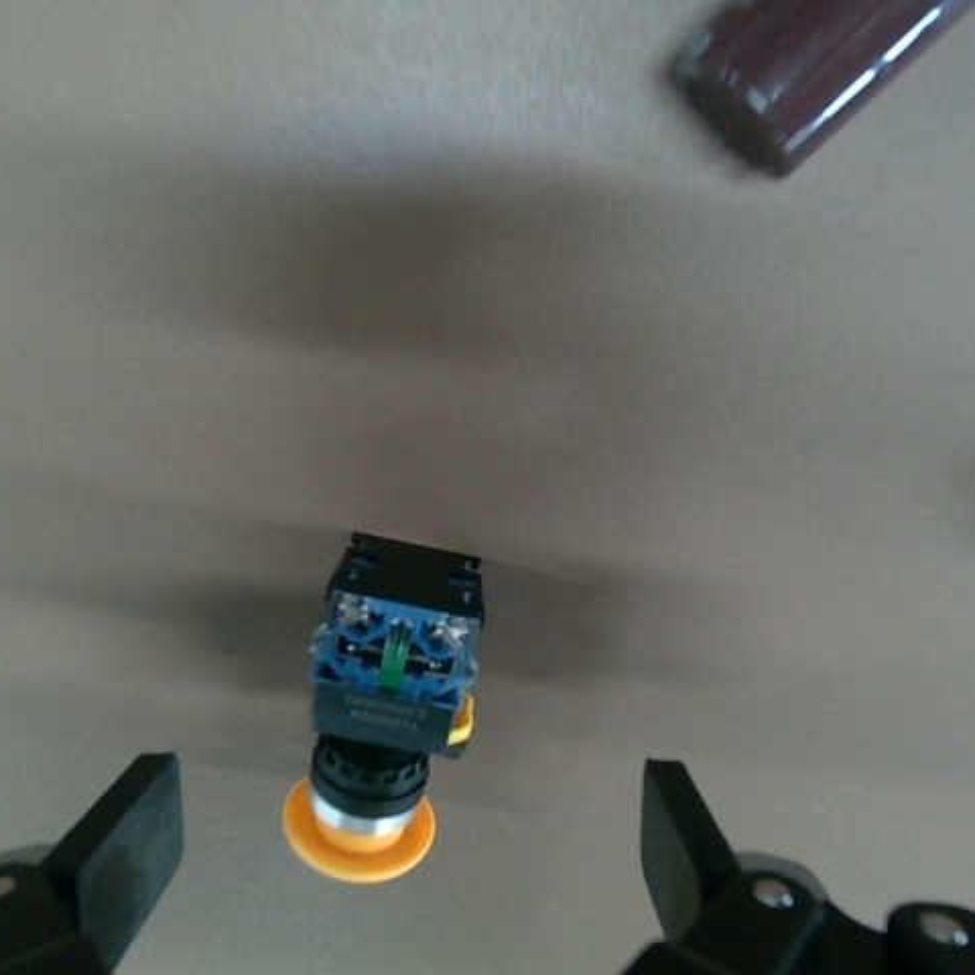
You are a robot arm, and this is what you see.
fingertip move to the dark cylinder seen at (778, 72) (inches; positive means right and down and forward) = (2.5, -5.2, -0.7)
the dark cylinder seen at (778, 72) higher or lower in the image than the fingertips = higher
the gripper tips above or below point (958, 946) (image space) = above
